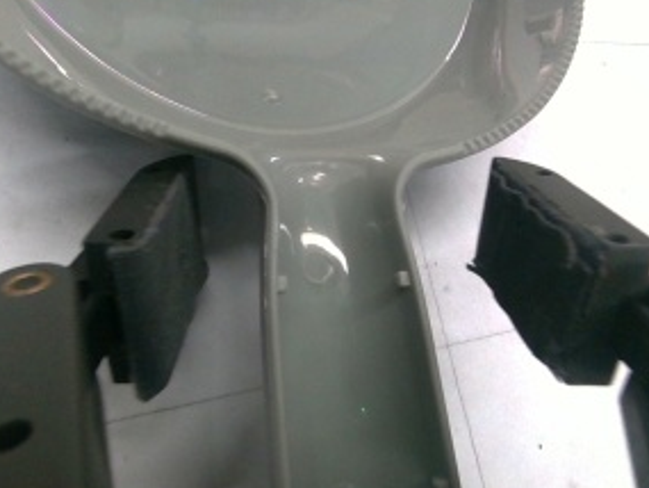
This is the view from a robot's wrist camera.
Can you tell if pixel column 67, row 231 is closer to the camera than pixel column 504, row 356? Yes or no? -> yes
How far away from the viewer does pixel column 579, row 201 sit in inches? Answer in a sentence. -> In this image, the depth of pixel column 579, row 201 is roughly 3.1 inches.
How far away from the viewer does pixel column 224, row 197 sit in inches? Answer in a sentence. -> In this image, the depth of pixel column 224, row 197 is roughly 4.2 inches.
